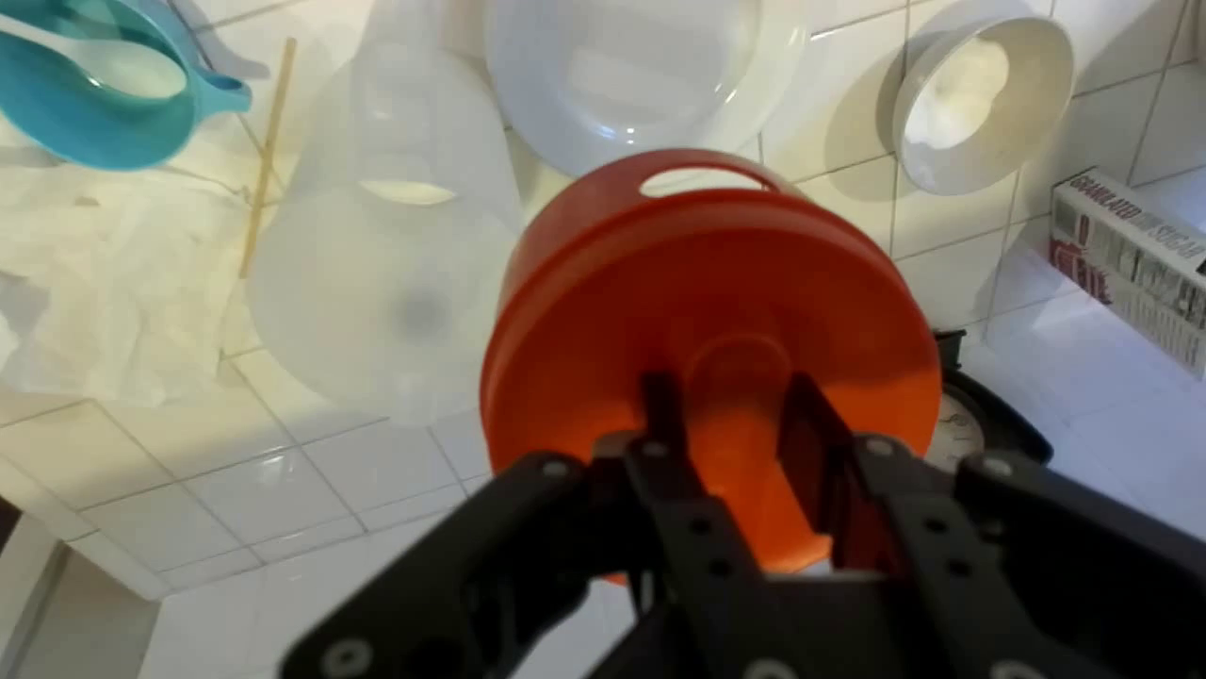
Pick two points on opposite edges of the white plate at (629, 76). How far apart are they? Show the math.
Real span ≈ 19.9 cm
Edge pixels: (496, 88), (785, 88)
Apparent span = 785 - 496 = 289 px
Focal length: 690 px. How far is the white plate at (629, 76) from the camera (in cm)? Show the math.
Distance from the camera = focal length · real span / apparent span = 690 · 19.9 / 289 = 47.5 cm
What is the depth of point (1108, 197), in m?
0.576
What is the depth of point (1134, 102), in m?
0.567
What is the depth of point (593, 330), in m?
0.158
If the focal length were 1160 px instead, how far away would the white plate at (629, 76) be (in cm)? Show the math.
Distance from the camera = focal length · real span / apparent span = 1160 · 19.9 / 289 = 79.9 cm
